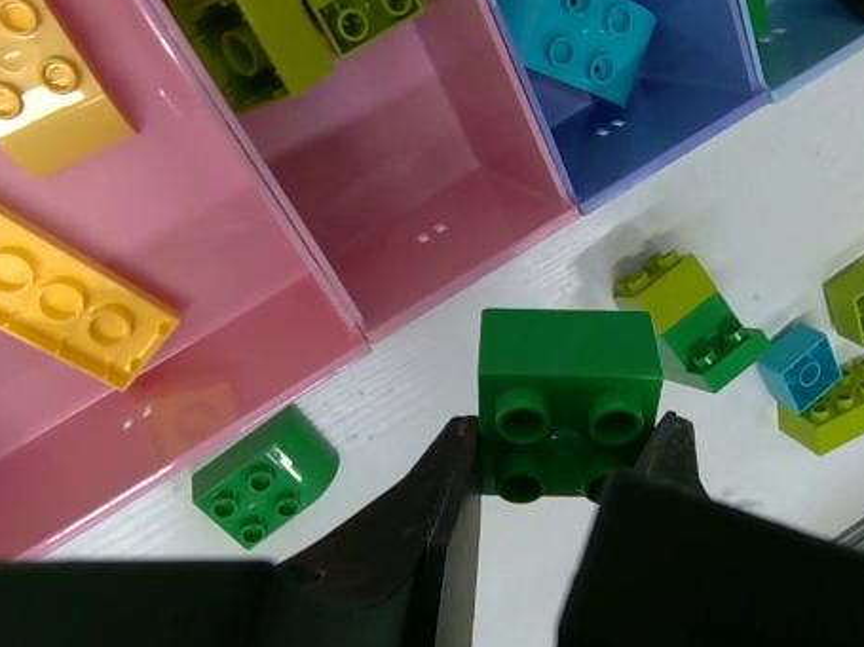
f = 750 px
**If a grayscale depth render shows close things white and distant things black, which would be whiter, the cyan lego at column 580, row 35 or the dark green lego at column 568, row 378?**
the dark green lego

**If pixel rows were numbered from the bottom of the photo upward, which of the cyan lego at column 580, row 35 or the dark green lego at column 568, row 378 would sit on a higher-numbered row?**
the cyan lego

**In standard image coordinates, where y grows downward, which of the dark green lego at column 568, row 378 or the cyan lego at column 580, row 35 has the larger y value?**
the dark green lego

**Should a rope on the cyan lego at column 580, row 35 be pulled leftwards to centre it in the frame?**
yes

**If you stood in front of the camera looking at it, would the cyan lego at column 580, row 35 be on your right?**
no

